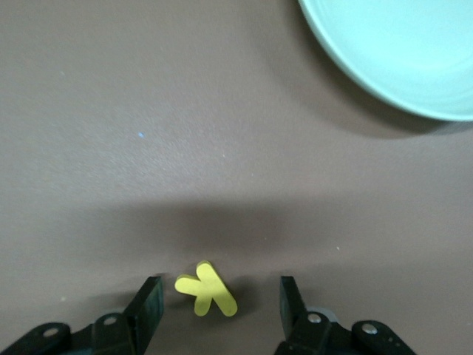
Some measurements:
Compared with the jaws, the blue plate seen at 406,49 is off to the right.
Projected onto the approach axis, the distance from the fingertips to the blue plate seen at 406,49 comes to 3.1 cm.
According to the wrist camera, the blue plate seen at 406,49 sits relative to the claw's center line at 14.4 cm up.
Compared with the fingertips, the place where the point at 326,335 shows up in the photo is lower.
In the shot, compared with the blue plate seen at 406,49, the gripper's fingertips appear lower.
